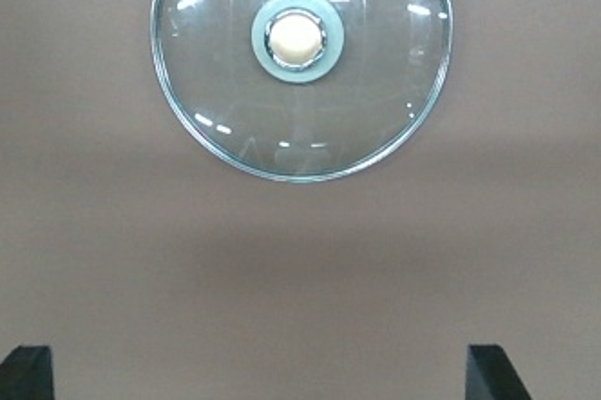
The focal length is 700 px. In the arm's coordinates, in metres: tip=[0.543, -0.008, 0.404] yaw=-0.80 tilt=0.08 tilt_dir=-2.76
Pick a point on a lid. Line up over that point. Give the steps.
Lid: pixel (303, 15)
Spot straight below the gripper: (309, 89)
Offset right in the image ≈ -0.002 m
Offset up in the image ≈ 0.062 m
Image right, in the arm's axes = (cos(yaw), sin(yaw)) = (cos(-0.80), sin(-0.80)) = (0.697, -0.717)
Image up, in the arm's axes = (-sin(yaw), cos(yaw)) = (0.717, 0.697)
Move = offset right · image right + offset up · image up = -0.002 · (0.697, -0.717) + 0.062 · (0.717, 0.697) = (0.043, 0.045) m
Goal = tip + move = (0.543, -0.008) + (0.043, 0.045) = (0.586, 0.037) m
Distance to move = √(0.043² + 0.045²) = 0.062 m
Lined up before moving (within 0.02 m)? 0.062 ≥ 0.02, so no
